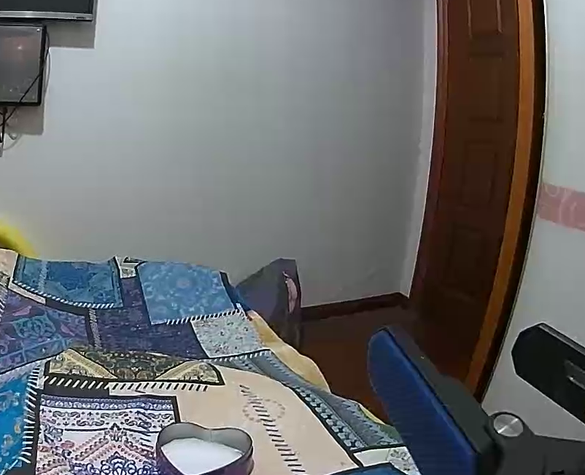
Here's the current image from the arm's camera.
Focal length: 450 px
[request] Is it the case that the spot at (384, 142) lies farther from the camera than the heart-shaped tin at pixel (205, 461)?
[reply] yes
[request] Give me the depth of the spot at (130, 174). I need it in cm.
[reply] 158.2 cm
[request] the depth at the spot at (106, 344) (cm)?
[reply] 77.1 cm
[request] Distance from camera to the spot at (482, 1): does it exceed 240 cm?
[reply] no
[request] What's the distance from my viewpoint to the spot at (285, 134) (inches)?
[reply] 74.3 in
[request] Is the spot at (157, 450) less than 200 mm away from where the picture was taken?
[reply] no
